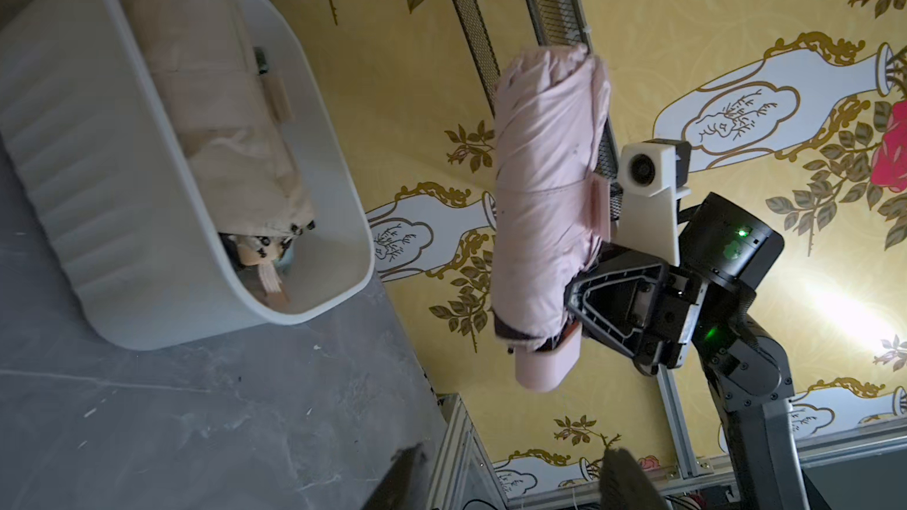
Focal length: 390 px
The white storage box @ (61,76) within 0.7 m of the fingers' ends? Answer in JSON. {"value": true}
